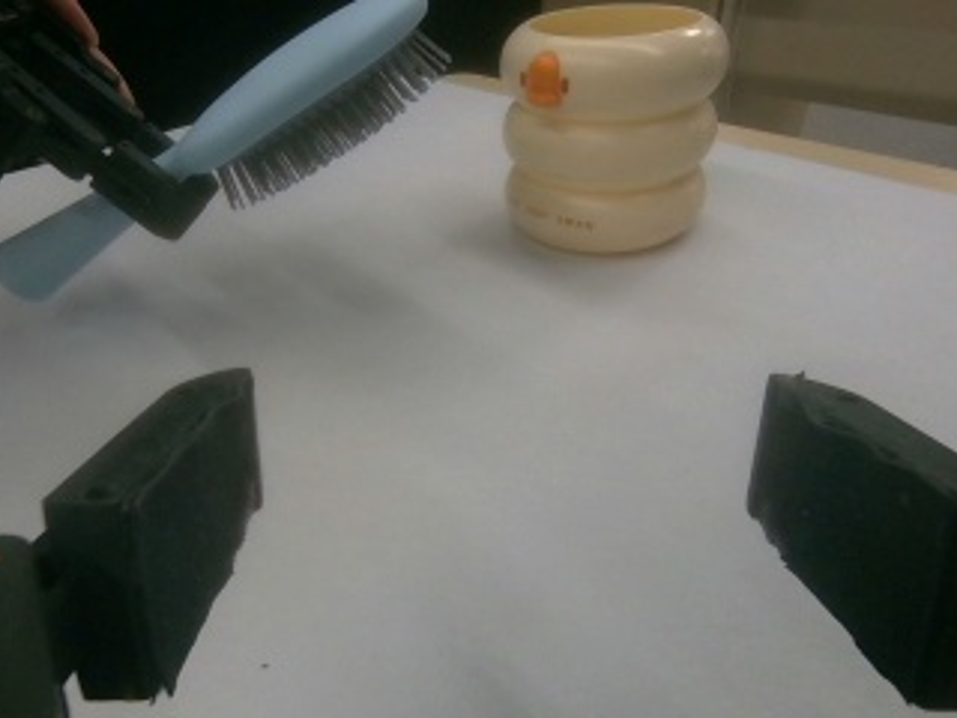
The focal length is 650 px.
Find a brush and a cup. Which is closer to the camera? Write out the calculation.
Brush: at (306, 82), depth ≈ 23.3 cm
Cup: at (614, 121), depth ≈ 28.0 cm
Compare the depths: 23.3 < 28.0
Closer to the camera: brush
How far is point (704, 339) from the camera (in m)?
0.264
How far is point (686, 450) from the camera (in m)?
0.217
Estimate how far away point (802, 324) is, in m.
0.269
